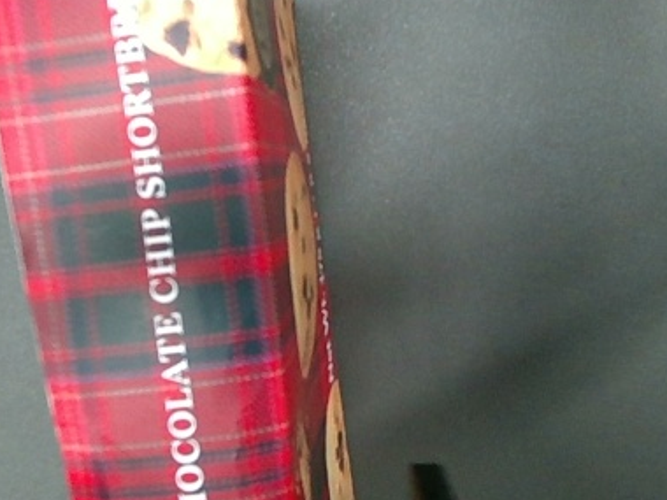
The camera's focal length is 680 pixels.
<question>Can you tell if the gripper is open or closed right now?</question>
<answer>No, too little of the gripper is visible to tell whether it's open or closed.</answer>
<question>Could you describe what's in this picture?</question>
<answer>A red plaid box of chocolate chip shortbread with cookies pictured on it sits against a plain dark gray surface, with a small blurry dark shape at the bottom edge.</answer>
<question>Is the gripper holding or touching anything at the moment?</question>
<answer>I can't see the gripper holding or touching anything in this view.</answer>
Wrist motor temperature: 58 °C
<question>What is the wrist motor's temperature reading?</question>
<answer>58 °C</answer>
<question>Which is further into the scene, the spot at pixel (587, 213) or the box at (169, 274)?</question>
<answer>the spot at pixel (587, 213)</answer>
